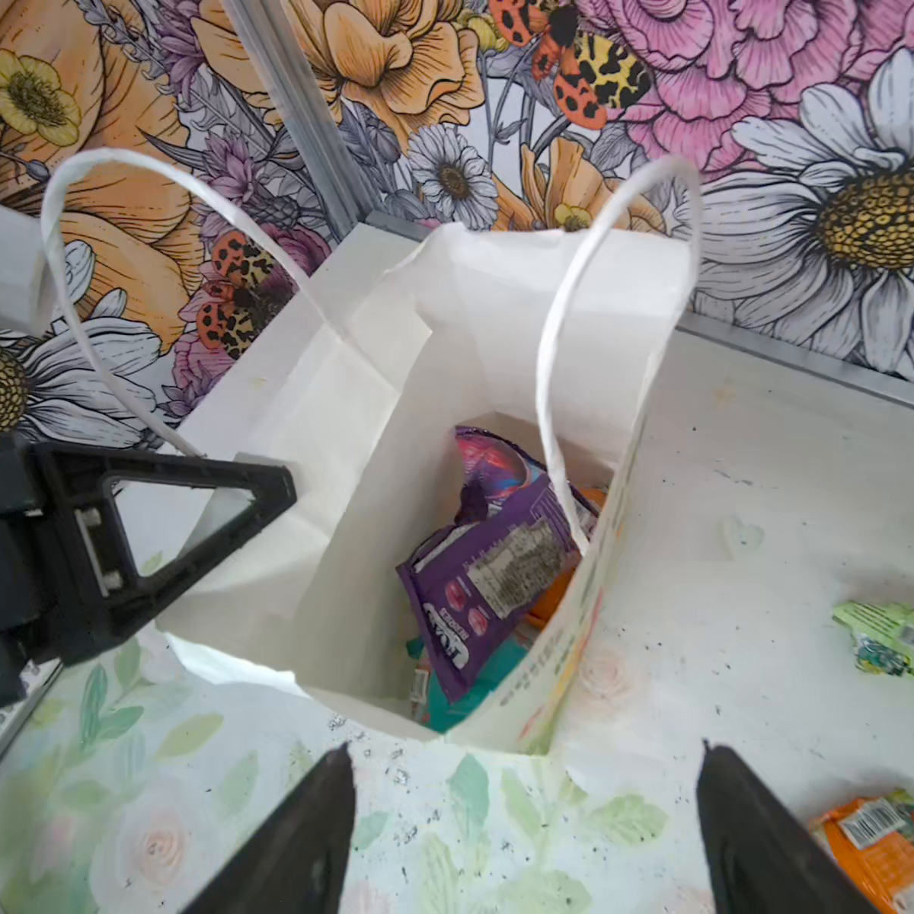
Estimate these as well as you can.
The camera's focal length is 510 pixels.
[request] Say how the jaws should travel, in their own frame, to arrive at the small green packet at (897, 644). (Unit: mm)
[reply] The hand-frame displacement from the fingertips to the small green packet at (897, 644) is 241 millimeters right, 145 millimeters down and 185 millimeters forward.
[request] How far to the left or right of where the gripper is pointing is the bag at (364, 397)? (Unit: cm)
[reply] Roughly 7.4 centimeters left for the bag at (364, 397).
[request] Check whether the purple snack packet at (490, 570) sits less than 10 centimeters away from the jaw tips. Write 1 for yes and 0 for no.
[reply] 0
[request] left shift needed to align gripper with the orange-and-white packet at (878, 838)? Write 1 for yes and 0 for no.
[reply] 0
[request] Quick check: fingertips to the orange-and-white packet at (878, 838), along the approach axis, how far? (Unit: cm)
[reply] 11.6 centimeters along the approach axis.
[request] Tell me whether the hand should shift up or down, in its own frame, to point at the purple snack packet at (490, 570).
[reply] To aim directly at the purple snack packet at (490, 570), the end effector must shift, in its own frame, down.
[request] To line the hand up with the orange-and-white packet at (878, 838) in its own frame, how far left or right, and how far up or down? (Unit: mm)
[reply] The gripper should go 210 millimeters right and 221 millimeters down.
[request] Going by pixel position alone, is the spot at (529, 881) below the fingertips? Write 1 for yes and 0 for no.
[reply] 1.
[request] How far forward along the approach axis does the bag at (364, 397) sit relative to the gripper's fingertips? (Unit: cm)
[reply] Around 17.3 centimeters forward.
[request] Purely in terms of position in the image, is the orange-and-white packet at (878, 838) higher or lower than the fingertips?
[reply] The orange-and-white packet at (878, 838) is lower in the image.
